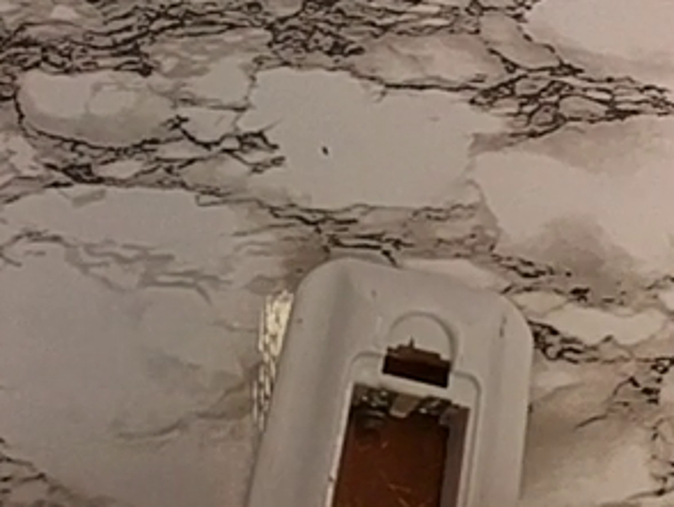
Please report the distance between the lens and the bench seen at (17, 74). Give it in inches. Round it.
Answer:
Estimated at 7 in.
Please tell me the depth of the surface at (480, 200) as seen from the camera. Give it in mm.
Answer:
Around 184 mm.
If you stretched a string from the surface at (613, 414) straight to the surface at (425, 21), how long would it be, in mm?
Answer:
I'd say 117 mm.
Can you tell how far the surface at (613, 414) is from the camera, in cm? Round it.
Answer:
It's 16 cm away.
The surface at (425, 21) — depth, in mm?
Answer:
About 209 mm.
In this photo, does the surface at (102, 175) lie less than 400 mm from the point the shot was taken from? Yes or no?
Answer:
yes
